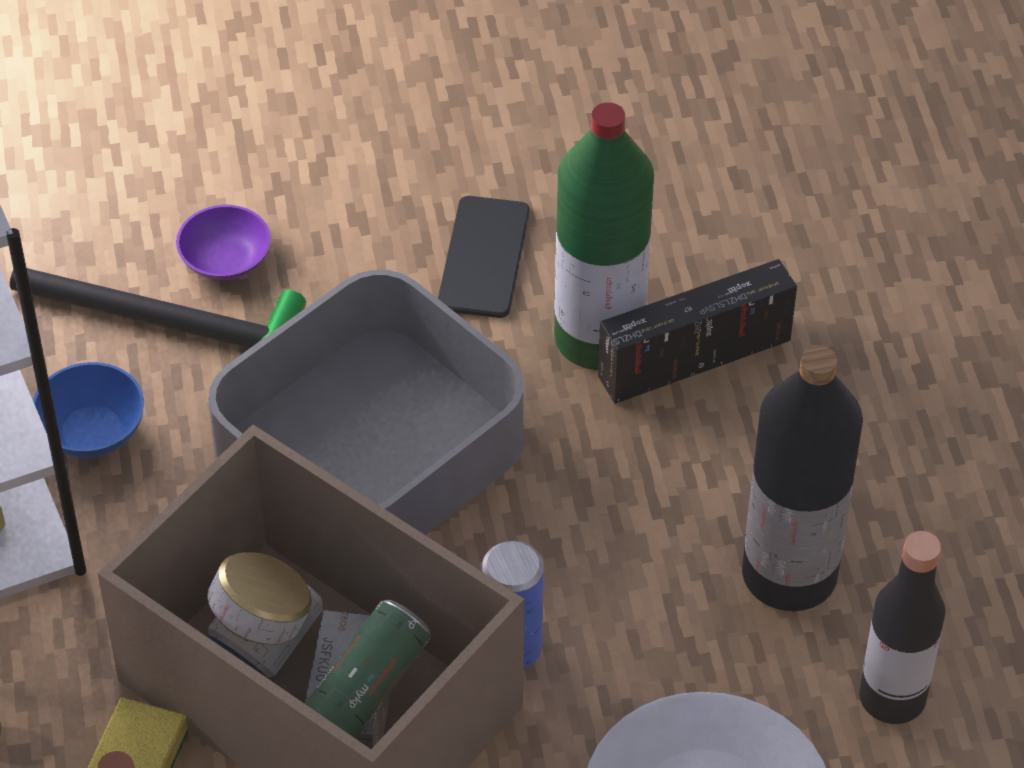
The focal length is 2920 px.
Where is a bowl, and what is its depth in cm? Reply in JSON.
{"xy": [223, 241], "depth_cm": 290.7}
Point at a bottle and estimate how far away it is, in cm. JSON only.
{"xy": [600, 233], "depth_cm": 265.6}
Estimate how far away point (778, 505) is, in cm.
252.5
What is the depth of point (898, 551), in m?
2.68
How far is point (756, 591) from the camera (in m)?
2.64
